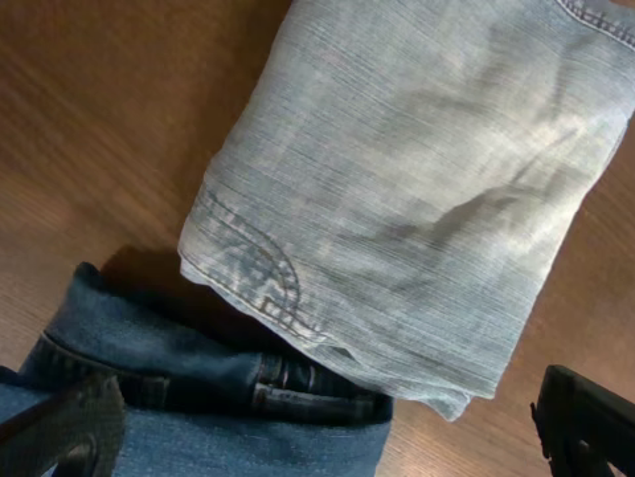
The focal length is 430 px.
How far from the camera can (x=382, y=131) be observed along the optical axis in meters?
0.203

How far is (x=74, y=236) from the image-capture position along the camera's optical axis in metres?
0.235

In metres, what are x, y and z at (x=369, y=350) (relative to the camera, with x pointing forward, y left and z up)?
(0.207, -0.026, -0.054)

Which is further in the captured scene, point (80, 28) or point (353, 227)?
point (80, 28)

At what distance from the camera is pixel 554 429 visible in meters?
0.087

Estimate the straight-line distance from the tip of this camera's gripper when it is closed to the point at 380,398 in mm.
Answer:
133

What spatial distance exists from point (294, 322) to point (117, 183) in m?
0.124

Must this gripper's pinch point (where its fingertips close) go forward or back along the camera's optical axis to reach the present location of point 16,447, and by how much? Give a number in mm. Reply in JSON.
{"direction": "back", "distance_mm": 29}

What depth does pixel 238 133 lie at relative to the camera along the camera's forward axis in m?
0.202

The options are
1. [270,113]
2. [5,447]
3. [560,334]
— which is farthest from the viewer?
[560,334]

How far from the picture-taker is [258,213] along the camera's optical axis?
0.199 metres

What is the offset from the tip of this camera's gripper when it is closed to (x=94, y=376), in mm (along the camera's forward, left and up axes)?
(-7, 48, 6)

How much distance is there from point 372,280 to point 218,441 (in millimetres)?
98

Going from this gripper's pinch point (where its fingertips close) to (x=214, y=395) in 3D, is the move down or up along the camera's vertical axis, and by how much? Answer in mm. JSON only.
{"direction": "down", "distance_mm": 39}

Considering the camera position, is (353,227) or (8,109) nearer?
(353,227)

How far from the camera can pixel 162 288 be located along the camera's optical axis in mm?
242

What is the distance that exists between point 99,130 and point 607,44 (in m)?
0.278

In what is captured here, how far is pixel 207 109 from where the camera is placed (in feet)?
0.791

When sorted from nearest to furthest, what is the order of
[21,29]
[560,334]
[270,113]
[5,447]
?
[5,447]
[270,113]
[21,29]
[560,334]

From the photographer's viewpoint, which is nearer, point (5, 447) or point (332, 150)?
point (5, 447)

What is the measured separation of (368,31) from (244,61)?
0.260ft

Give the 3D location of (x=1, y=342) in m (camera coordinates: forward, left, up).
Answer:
(0.232, 0.166, -0.055)

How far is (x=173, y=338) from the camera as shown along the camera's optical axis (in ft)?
0.661

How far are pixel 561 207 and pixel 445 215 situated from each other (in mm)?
72

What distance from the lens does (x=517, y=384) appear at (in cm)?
27.8

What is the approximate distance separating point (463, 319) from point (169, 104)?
7.66 inches

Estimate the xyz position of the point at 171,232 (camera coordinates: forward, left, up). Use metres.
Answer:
(0.242, 0.081, 0.003)
